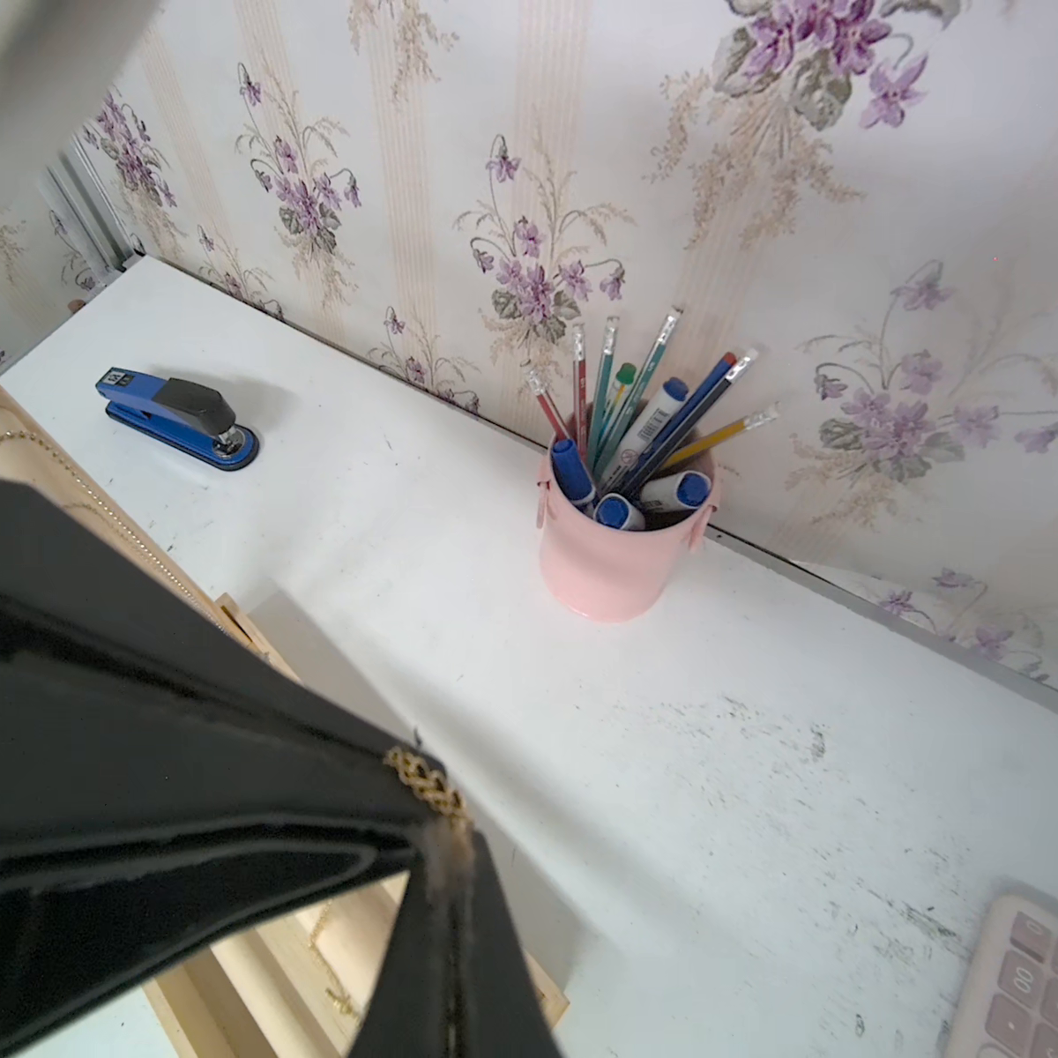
the blue stapler near (170, 409) length = 0.15 m
camera range to the blue stapler near (170, 409) = 0.48 m
